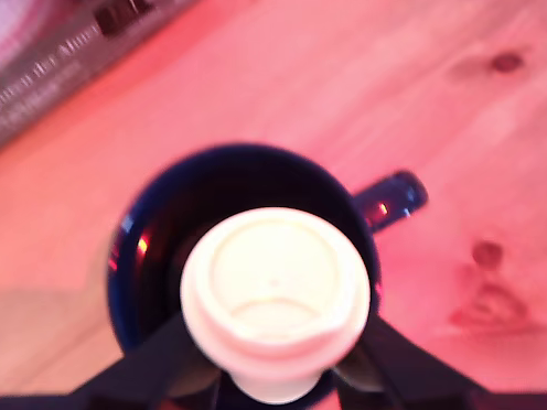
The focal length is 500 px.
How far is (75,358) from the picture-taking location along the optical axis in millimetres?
228

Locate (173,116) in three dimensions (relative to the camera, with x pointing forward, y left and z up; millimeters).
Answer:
(254, 51, 46)

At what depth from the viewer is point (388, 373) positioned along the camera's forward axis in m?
0.09

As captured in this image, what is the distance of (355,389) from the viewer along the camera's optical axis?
102 millimetres

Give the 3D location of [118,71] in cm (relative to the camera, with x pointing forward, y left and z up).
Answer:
(25.6, 8.1, 7.0)

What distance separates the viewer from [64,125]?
0.811 ft

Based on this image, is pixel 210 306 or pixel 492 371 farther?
pixel 492 371

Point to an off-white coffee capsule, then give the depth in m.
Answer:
(275,292), 0.095 m

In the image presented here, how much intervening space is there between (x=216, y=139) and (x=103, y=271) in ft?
0.28

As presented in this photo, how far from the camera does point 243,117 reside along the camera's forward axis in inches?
10.17

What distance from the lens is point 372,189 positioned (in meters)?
0.17

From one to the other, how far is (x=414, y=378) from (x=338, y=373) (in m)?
0.03

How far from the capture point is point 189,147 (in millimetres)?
252

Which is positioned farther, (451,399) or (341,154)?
(341,154)

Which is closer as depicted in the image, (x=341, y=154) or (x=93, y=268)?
(x=93, y=268)

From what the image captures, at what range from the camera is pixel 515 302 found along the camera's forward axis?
0.25 m

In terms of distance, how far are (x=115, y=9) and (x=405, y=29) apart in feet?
0.51

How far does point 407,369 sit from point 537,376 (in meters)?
0.20
